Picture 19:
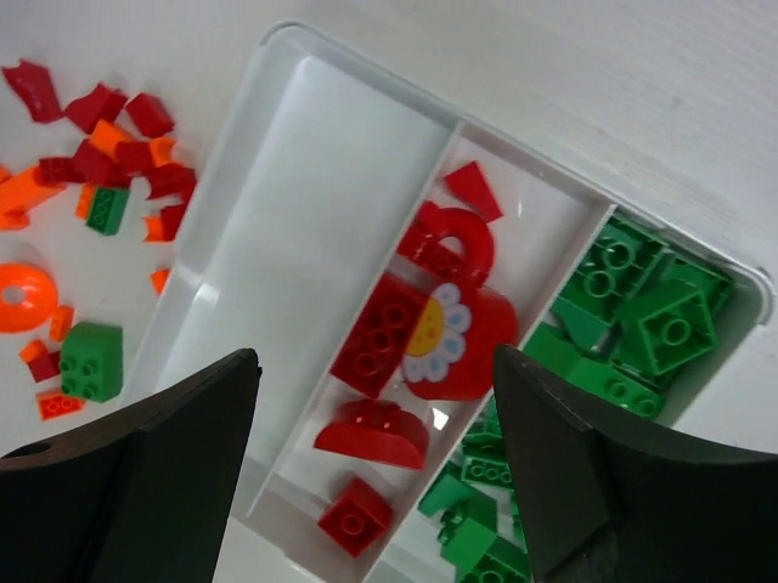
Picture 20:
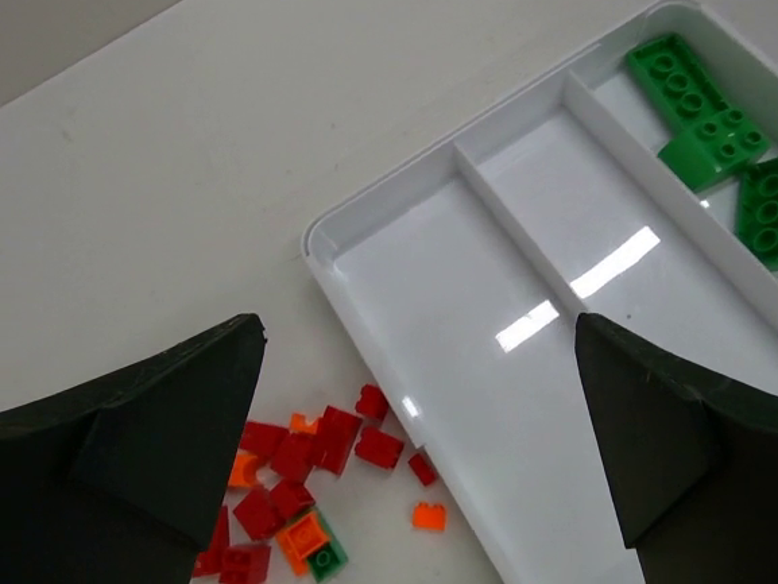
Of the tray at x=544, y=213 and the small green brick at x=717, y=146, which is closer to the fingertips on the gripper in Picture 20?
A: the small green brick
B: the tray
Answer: B
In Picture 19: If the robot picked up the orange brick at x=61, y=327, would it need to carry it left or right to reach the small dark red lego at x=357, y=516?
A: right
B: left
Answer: A
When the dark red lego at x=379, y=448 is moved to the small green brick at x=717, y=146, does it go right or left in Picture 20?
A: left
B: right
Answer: B
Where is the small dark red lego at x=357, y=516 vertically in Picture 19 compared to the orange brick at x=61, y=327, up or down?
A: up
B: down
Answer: B
